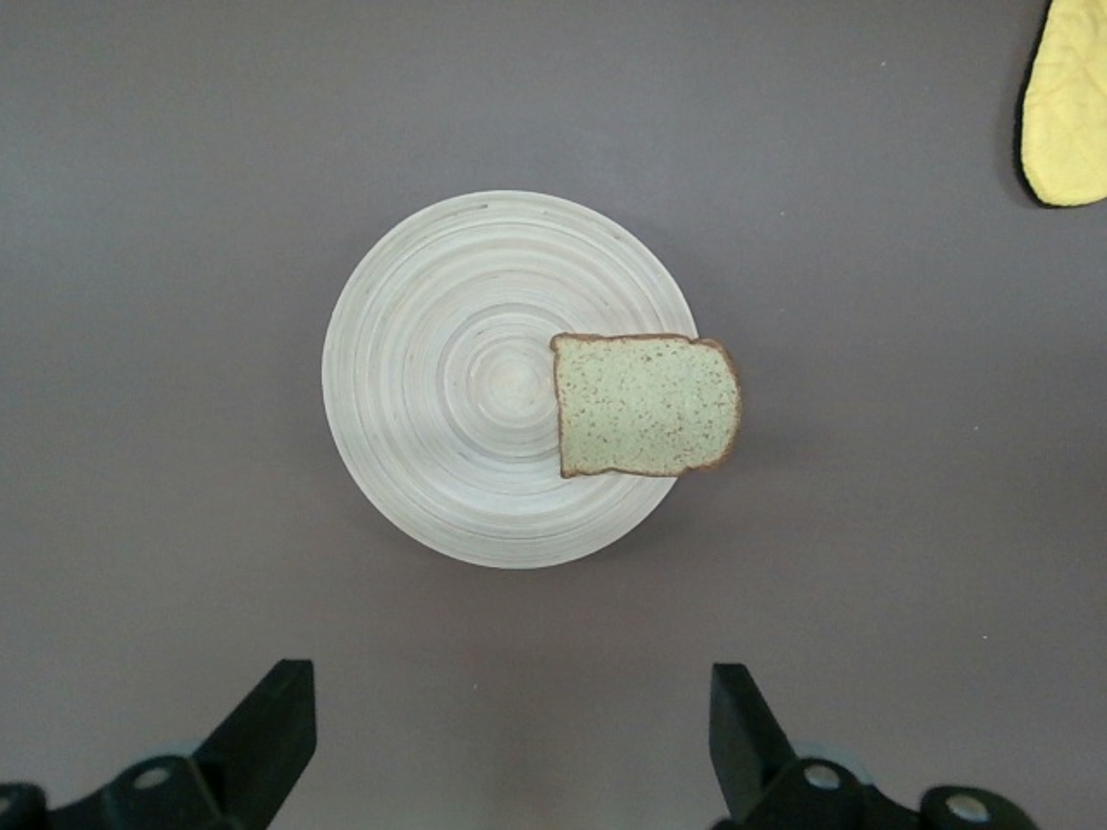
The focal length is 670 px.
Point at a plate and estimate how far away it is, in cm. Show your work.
Location: (448, 381)
Edge pixels: (476, 565), (531, 192)
Span in the image = sqrt((531 - 476)^2 + (565 - 192)^2) = 377 px
True span ≈ 30.0 cm
Distance from the camera = focal length * true span / span in the image = 670 * 30.0 / 377 = 53.3 cm
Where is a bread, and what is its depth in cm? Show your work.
Location: (647, 405)
Edge pixels: (557, 406), (740, 403)
Span in the image = sqrt((740 - 557)^2 + (406 - 403)^2) = 183 px
True span ≈ 14.1 cm
Distance from the camera = focal length * true span / span in the image = 670 * 14.1 / 183 = 51.6 cm
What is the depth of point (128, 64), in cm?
52.1
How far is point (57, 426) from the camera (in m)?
0.581
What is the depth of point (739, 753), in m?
0.127
